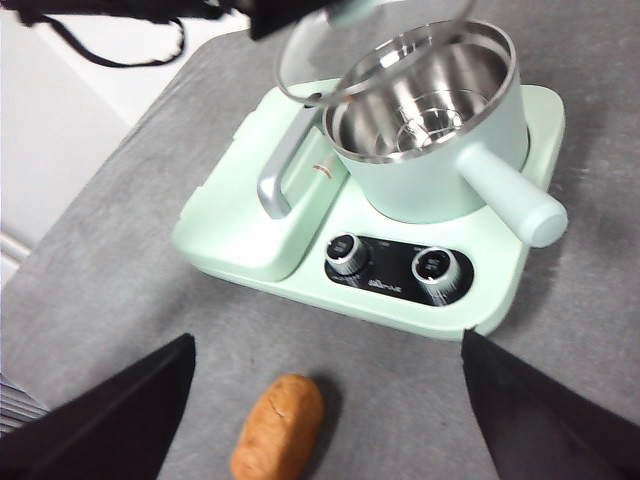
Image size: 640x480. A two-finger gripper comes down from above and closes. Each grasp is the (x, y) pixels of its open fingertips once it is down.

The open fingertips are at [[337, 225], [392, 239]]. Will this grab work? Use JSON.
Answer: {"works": false, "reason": "slips"}

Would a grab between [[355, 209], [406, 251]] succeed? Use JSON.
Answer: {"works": false, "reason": "misses"}

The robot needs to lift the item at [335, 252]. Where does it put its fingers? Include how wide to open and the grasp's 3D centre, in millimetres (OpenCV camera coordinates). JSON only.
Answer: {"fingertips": [[322, 239], [369, 286]], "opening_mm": 76, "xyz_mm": [14, 20, 394]}

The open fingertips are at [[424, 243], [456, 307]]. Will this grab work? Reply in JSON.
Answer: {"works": false, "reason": "blocked"}

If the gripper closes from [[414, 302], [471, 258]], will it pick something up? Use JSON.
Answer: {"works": true}

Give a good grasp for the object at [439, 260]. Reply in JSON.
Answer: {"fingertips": [[407, 292], [471, 259]]}

